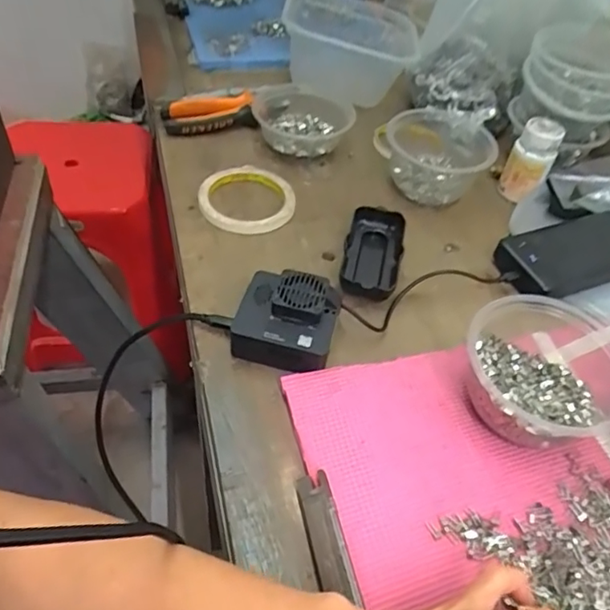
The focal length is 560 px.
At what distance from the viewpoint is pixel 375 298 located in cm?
49.6

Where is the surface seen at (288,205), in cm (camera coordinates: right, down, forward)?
(-1.7, -10.1, 56.3)

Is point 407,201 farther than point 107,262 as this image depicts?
No

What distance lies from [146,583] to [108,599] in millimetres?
19

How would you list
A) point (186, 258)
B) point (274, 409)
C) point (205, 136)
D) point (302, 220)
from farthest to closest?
point (205, 136) > point (302, 220) > point (186, 258) > point (274, 409)

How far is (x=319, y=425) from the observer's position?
39.9 centimetres

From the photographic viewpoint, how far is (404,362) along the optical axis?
17.73 inches

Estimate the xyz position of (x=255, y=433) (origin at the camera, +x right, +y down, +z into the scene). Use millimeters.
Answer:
(-36, 94, 407)

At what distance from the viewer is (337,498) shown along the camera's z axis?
36.9 centimetres

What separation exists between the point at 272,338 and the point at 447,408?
14.5 centimetres

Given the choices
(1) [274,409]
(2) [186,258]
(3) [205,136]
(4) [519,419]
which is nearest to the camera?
(4) [519,419]

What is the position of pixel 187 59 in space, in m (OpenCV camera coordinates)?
(-0.154, -0.322, 0.728)

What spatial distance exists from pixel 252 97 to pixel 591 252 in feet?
1.342

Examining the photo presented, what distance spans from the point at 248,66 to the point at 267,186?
0.277 meters

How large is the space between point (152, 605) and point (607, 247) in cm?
49.9

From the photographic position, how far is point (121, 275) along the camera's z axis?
99.6 centimetres

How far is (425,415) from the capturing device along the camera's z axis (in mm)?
420

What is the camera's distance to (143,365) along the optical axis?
102.9 centimetres

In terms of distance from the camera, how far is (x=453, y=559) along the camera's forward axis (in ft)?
1.140

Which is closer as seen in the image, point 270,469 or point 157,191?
point 270,469

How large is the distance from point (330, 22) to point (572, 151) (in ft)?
1.257

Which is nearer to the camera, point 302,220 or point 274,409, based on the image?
point 274,409

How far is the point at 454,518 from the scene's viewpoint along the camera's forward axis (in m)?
0.364
